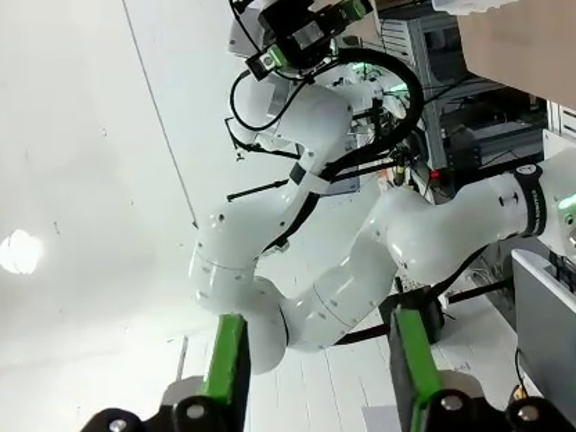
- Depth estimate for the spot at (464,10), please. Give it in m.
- 0.66 m.
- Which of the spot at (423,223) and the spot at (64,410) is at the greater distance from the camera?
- The spot at (64,410).
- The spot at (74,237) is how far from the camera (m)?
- 5.13 m.
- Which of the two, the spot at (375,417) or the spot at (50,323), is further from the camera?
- The spot at (50,323).
